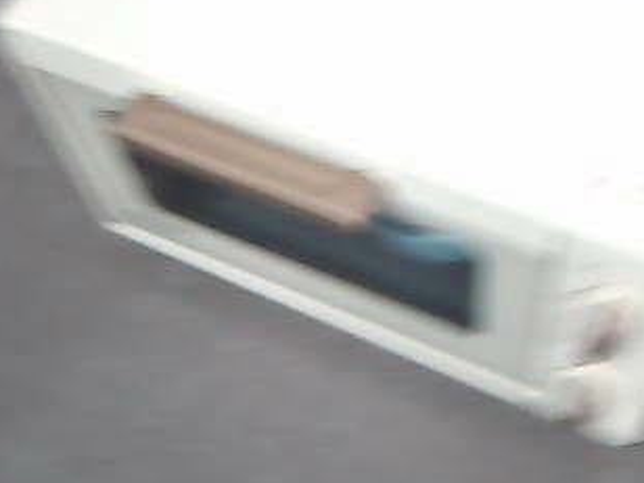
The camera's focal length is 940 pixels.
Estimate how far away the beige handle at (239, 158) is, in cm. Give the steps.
Physical size ≈ 12.8 cm
Edges: (121, 114), (378, 211)
Apparent size = sqrt((378 - 121)^2 + (211 - 114)^2) = 275 px
Distance = focal length * physical size / apparent size = 940 * 12.8 / 275 = 43.8 cm
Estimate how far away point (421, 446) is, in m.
0.55
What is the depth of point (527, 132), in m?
0.39
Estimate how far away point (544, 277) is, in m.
0.41
